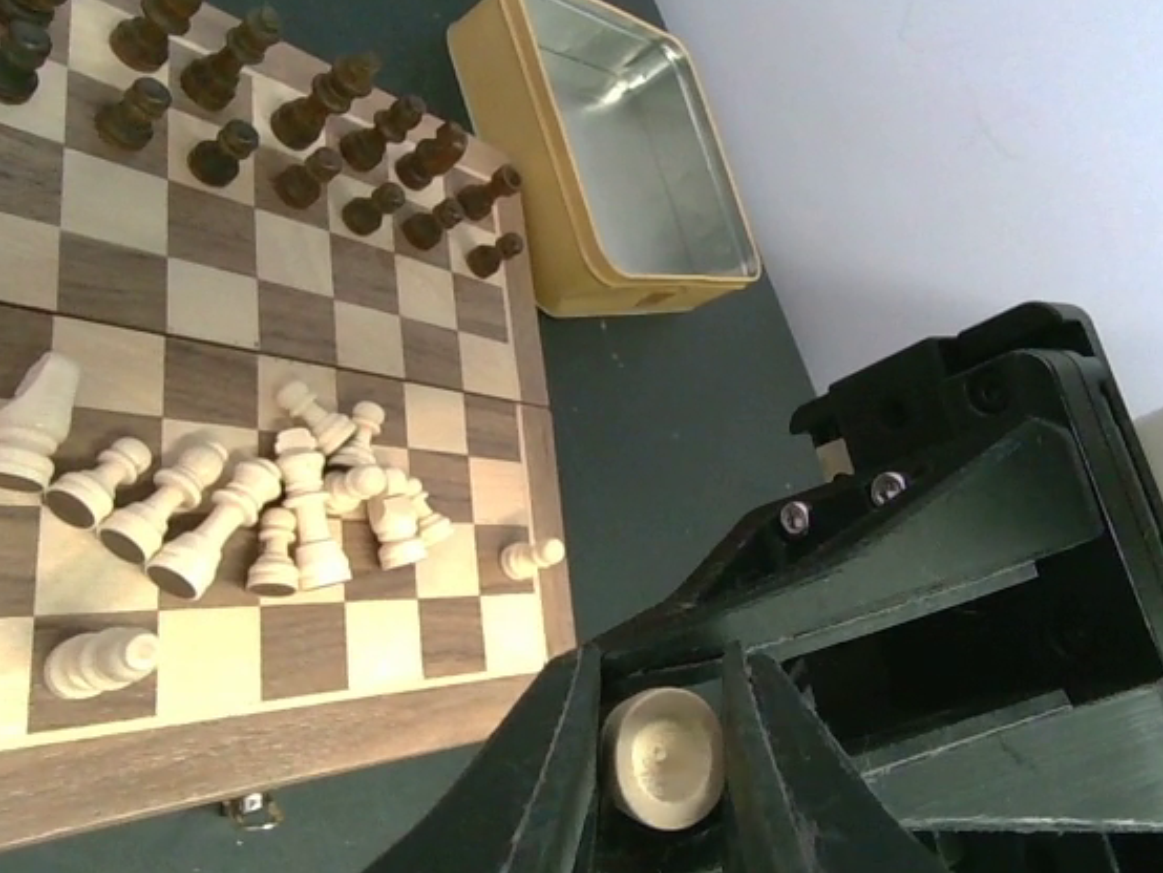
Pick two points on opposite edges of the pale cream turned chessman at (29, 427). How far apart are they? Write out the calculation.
Actual size: about 3.8 cm
Edge pixels: (7, 487), (58, 354)
Size in pixels = sqrt((58 - 7)^2 + (487 - 354)^2) = 142 px
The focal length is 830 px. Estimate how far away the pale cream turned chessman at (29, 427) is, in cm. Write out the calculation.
Depth = focal length * actual size / size in pixels = 830 * 3.8 / 142 = 22.2 cm
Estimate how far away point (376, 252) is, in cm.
34.5
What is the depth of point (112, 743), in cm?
22.2
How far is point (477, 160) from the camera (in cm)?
41.3
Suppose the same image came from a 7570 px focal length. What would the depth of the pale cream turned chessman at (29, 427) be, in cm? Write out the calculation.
Depth = focal length * actual size / size in pixels = 7570 * 3.8 / 142 = 202.6 cm
